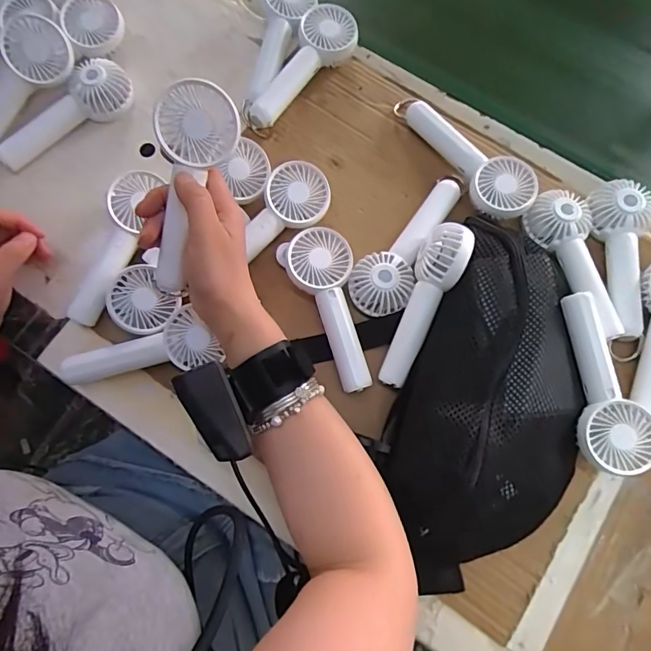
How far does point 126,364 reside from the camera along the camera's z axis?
0.385 meters

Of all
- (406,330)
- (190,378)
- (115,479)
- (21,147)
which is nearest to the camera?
(190,378)

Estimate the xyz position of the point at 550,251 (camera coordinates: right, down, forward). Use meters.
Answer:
(0.204, -0.067, 0.419)

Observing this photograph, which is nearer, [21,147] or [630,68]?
[21,147]

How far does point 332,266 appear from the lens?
15.81 inches

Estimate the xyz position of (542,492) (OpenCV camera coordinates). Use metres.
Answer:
(0.166, 0.128, 0.354)

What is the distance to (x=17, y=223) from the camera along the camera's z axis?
1.265 ft

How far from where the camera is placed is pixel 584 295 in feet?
1.238

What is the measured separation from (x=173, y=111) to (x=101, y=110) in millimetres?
191

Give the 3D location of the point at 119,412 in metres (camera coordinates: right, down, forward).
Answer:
(-0.177, 0.075, 0.397)

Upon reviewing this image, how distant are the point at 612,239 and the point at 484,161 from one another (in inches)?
5.34

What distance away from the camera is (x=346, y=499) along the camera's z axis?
1.011 feet

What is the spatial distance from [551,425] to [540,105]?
0.367 metres

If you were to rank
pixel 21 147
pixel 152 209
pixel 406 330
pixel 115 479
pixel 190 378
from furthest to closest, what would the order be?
1. pixel 115 479
2. pixel 21 147
3. pixel 406 330
4. pixel 152 209
5. pixel 190 378

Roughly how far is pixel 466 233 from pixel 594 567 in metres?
0.286

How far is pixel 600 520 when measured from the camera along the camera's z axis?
37.7 centimetres

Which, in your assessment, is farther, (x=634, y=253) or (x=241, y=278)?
(x=634, y=253)

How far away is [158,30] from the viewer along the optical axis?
49.7 centimetres

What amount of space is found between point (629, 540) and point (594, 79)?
473 millimetres

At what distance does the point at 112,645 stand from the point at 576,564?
1.115ft

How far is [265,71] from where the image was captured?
1.482ft

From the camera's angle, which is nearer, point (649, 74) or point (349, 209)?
point (349, 209)

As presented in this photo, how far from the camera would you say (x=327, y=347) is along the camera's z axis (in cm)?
41.1
